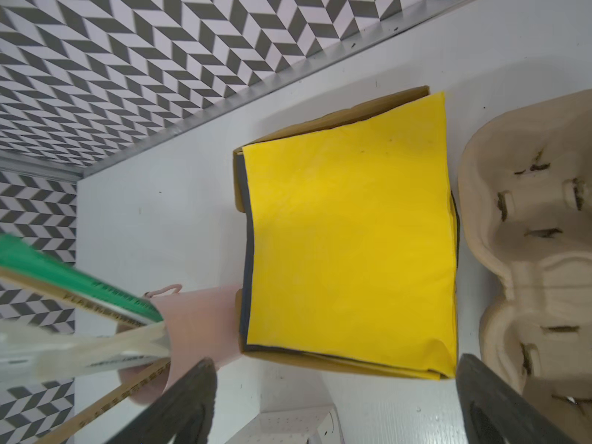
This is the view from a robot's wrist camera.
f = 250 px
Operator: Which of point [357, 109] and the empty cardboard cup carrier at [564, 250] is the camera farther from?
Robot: Point [357, 109], I'd say.
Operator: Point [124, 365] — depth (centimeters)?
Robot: I'd estimate 26.3 cm.
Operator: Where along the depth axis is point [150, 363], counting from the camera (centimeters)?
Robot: 26.9 cm, roughly.
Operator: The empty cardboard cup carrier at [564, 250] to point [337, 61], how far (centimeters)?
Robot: Roughly 28.5 cm.
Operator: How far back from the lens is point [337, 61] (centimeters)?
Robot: The camera is 30.6 cm from point [337, 61].
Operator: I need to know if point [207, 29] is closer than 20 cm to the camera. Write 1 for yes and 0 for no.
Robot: 0
